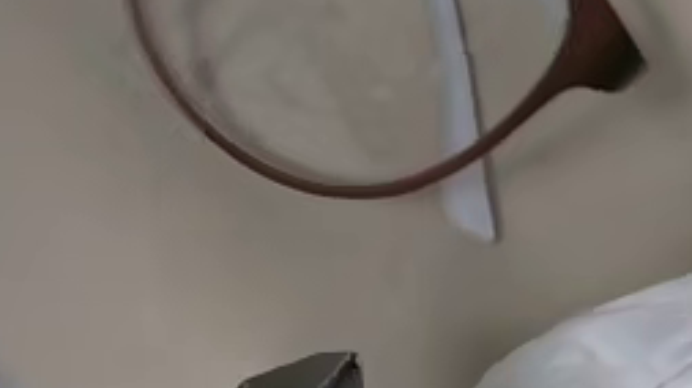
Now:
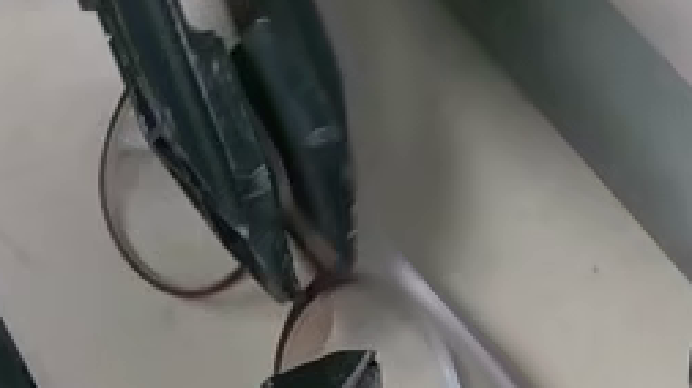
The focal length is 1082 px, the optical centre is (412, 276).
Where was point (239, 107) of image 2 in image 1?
moved
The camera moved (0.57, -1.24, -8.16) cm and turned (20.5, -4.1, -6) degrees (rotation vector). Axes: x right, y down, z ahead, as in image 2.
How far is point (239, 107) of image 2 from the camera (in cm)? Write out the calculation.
Same point in image 1: it moved, so can't triangulate
Depth ≈ 20.0 cm
